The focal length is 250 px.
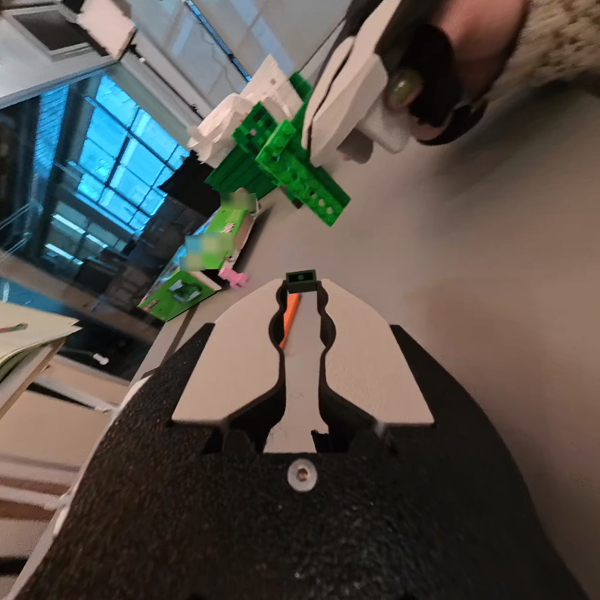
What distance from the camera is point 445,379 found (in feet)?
0.242

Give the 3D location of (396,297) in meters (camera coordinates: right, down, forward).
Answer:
(0.069, -0.002, 0.181)

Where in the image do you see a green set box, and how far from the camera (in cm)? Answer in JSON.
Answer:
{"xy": [182, 292], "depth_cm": 51.3}

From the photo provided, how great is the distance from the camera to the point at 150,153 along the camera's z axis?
167.47 inches

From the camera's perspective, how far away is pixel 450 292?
0.505ft

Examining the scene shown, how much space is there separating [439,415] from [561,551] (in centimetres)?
7.0

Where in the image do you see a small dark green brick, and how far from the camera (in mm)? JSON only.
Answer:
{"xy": [301, 281], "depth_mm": 132}

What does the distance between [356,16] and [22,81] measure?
3.882m

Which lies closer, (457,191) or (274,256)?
(457,191)

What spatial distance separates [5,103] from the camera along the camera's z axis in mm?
2238

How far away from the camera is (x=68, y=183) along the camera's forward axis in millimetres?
4139

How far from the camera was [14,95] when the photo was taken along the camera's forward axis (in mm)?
2282

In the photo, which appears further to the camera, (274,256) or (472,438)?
(274,256)

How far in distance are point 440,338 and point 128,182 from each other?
584.6cm

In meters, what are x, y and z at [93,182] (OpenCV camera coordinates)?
(-3.502, -1.988, 4.265)

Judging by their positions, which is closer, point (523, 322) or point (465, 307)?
point (523, 322)

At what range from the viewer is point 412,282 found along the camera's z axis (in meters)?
0.178

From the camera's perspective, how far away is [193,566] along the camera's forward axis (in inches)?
1.53

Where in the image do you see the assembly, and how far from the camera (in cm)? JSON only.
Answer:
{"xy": [292, 162], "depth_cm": 15.0}

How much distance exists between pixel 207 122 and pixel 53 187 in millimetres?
5366
